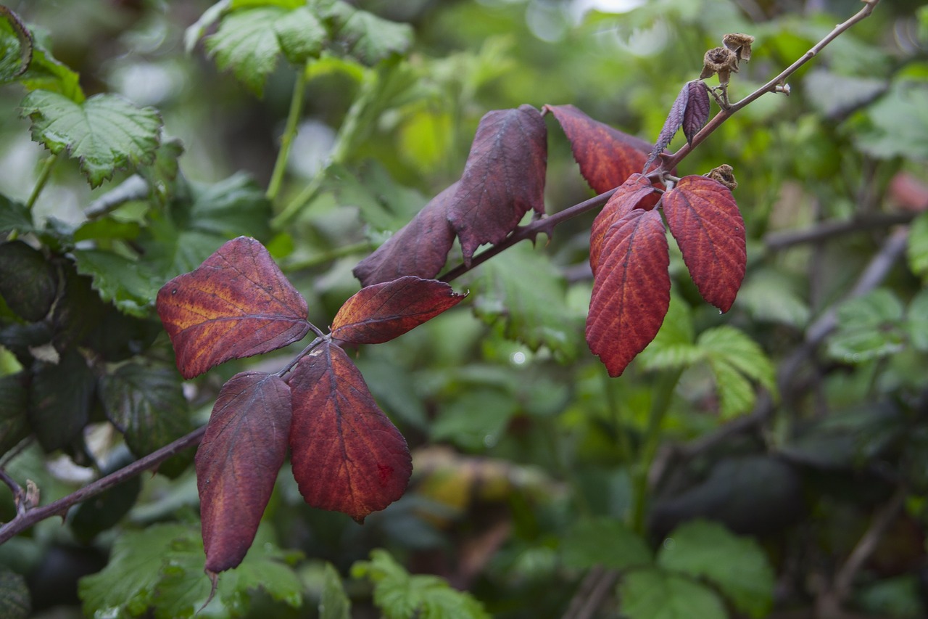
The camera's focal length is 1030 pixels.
**Question:** Checking: how far is the red leaf located at (x=241, y=463) from my camera right now in inches? Roughly is fine.
**Answer:** about 11 in

**Question:** Is the small green leaflet located at (x=95, y=131) in excess of 6 in from the lens?
**Answer:** yes

**Question:** Checking: how far is the small green leaflet located at (x=95, y=131) from the red leaf located at (x=241, y=463) in inches? Roughly is fine.
**Answer:** about 5 in

**Question:** Give me the range from the camera to pixel (x=389, y=43). (Unit: inches) Roughly is fine.
**Answer:** about 16 in

**Question:** What's the z-distance of pixel (x=296, y=399) from the camera in inches? Roughly is fine.
**Answer:** about 11 in

**Question:** Tell me whether pixel (x=130, y=337) is closer to the camera than pixel (x=319, y=394).
**Answer:** no

